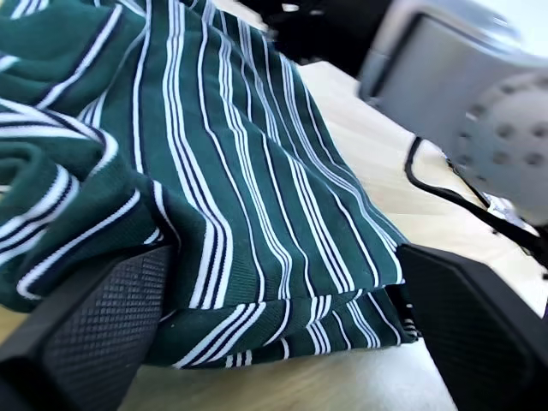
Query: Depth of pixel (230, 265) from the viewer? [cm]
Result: approximately 9 centimetres
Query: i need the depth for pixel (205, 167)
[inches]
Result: approximately 6 inches
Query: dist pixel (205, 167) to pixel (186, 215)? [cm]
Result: approximately 7 centimetres
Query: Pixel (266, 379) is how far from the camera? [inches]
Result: approximately 5 inches
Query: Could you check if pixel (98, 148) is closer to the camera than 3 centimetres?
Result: no
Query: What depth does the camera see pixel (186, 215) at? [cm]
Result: approximately 8 centimetres
